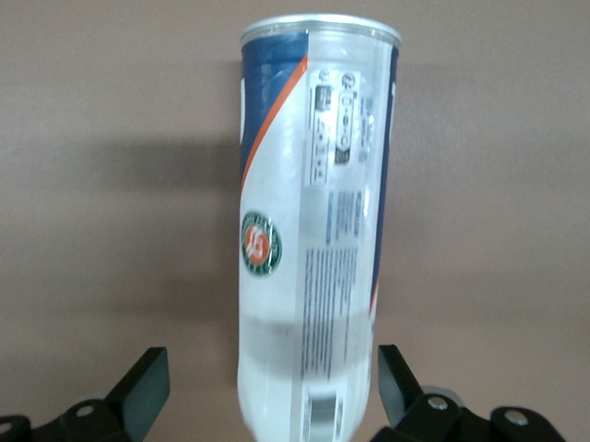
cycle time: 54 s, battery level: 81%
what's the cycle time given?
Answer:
54 seconds
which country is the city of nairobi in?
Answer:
nairobi is in kenya.
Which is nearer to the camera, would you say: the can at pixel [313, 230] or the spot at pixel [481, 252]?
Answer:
can at pixel [313, 230]
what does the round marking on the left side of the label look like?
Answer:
it's a round logo with a dark green ring around an orange center.
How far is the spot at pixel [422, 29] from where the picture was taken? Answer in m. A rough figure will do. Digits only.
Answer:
0.21
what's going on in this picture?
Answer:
a clear, tall tube with a white, blue and orange label stands against a tan background, with two black gripper fingers reaching in from the bottom corners.
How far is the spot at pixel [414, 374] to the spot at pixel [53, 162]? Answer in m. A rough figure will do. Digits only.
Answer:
0.28
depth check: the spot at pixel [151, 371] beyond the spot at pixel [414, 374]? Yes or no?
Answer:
No
